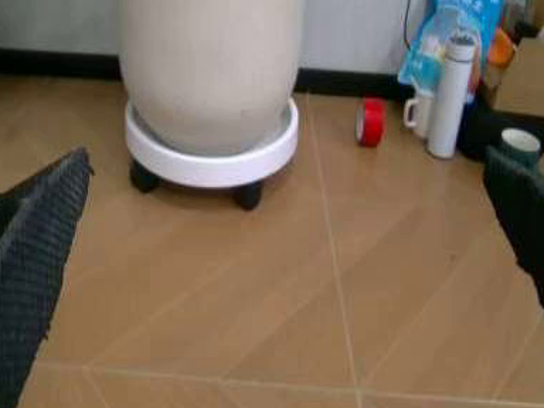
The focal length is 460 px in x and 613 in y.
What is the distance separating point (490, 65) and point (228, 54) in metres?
0.726

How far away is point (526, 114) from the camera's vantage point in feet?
3.706

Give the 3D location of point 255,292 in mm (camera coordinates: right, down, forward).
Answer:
(-30, 116, 819)

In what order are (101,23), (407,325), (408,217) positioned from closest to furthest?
(407,325), (408,217), (101,23)

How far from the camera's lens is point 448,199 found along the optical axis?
1.069 metres

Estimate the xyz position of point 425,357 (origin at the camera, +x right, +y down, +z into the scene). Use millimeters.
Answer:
(242, 181, 758)

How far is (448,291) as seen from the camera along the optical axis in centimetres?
86.8

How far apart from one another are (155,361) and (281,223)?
14.00 inches

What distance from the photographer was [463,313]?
83.1 cm

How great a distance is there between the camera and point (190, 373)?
69.1cm

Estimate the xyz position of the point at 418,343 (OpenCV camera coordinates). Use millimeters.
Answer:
(237, 169, 778)

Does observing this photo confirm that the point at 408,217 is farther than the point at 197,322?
Yes

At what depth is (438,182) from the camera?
1116mm

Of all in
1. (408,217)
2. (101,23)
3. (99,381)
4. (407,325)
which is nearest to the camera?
(99,381)

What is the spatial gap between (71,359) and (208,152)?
14.78 inches

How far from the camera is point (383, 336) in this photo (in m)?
0.779

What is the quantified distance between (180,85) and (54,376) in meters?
0.414

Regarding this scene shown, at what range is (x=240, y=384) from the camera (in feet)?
2.258

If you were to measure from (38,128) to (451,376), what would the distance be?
3.369 ft

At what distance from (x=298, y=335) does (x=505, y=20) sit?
918mm

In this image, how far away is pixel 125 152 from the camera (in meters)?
1.094

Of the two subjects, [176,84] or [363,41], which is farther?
[363,41]
